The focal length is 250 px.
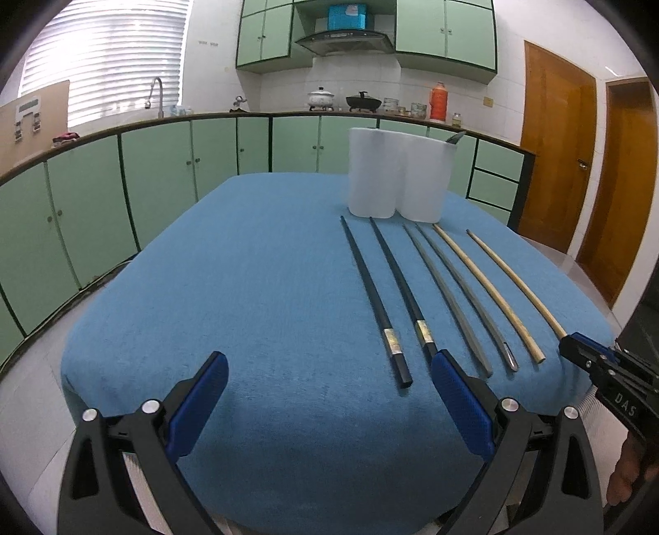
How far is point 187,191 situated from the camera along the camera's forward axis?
4.265ft

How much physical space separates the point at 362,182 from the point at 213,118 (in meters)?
1.550

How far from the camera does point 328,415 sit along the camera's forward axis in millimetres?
111

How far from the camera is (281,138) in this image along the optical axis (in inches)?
72.69

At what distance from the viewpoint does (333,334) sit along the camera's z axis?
0.155m

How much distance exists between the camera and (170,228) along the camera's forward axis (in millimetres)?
282

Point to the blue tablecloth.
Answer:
[255,288]

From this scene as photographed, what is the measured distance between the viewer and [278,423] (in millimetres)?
105

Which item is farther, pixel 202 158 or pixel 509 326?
pixel 202 158

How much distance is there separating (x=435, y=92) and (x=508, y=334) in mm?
1863

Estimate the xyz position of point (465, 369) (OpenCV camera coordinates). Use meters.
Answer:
(0.084, 0.055, 0.134)

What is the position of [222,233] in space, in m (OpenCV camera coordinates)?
(-0.124, -0.054, 0.268)

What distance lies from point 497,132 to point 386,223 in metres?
2.199

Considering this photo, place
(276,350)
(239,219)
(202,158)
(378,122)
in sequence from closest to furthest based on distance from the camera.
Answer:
(276,350)
(239,219)
(202,158)
(378,122)

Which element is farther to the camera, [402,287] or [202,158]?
[202,158]

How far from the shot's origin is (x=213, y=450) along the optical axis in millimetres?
88

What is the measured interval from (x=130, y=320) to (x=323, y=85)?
259.6cm

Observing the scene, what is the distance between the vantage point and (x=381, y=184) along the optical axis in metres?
0.305
